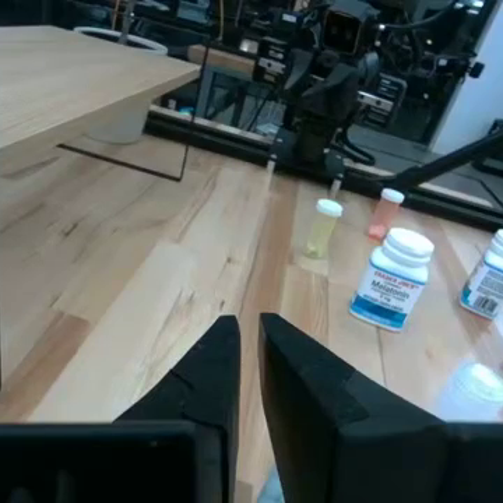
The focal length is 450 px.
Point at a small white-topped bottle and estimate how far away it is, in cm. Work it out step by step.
Position in the image: (394, 277)
Edges: (376, 324), (413, 232)
Size in pixels = sqrt((413 - 376)**2 + (324 - 232)**2) = 99 px
Real size ~ 8.8 cm
Distance from the camera = focal length * real size / size in pixels = 450 * 8.8 / 99 = 40.0 cm
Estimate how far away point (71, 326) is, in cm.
32.7
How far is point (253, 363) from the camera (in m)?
0.335
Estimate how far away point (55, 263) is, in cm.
38.6
